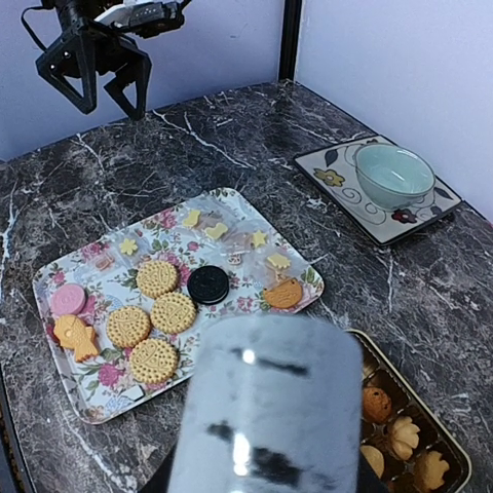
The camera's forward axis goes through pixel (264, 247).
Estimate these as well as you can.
<question>hey, could you tell me where the round cookie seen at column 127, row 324 is compared to the gripper's fingertips? i'd like x, y, z in metres, with the camera's axes being x right, y down, z forward.</question>
<answer>-0.141, 0.027, 0.246</answer>
